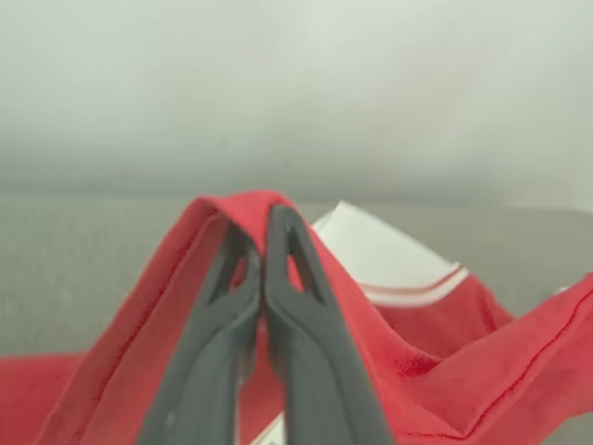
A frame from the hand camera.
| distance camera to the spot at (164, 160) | 47.3 cm |
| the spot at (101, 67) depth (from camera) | 37.2 cm |
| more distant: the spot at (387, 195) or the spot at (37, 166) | the spot at (387, 195) |
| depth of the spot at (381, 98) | 47.9 cm |
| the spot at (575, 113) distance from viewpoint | 57.6 cm |
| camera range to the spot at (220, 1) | 35.5 cm |
